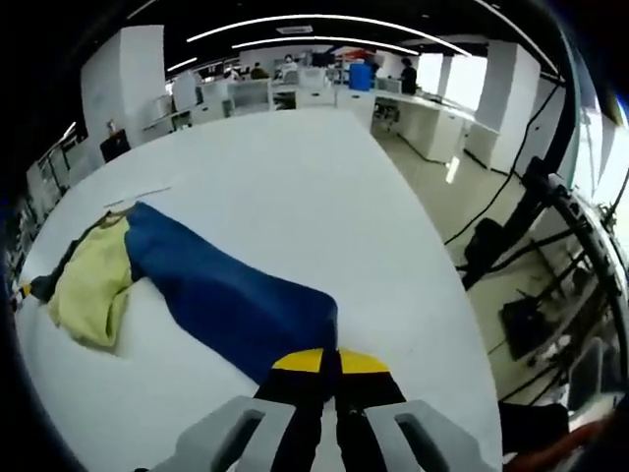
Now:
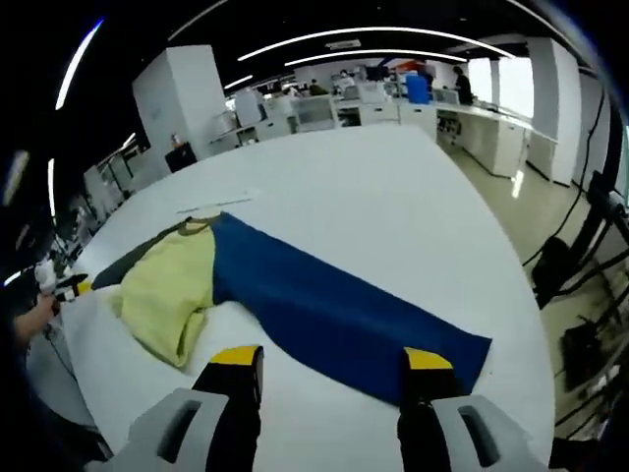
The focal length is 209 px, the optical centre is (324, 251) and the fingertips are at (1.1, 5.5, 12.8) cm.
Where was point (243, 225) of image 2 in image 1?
[156, 214]
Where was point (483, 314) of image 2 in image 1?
[406, 301]
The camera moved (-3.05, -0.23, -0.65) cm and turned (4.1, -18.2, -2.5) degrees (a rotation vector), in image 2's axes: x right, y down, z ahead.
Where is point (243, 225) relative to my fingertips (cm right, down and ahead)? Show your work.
Match in image 1: (156, 214)
Lens distortion: too large to triangulate
Depth ≈ 32.1 cm
Right of the camera ≈ -13.3 cm
Down from the camera ≈ -4.2 cm
From the fingertips = (right, down, depth) - fingertips = (-13.3, -4.2, 32.1) - (1.1, 5.5, 12.8) = (-14.4, -9.7, 19.3) cm
Would the fingertips close on that exact spot? no
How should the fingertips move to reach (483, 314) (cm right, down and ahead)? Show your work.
Match in image 1: (406, 301)
Lens distortion: too large to triangulate
Depth ≈ 14.7 cm
Right of the camera ≈ 14.8 cm
Down from the camera ≈ 5.9 cm
From the fingertips = (right, down, depth) - fingertips = (14.8, 5.9, 14.7) - (1.1, 5.5, 12.8) = (13.7, 0.4, 1.9) cm
Would the fingertips close on that exact spot? no
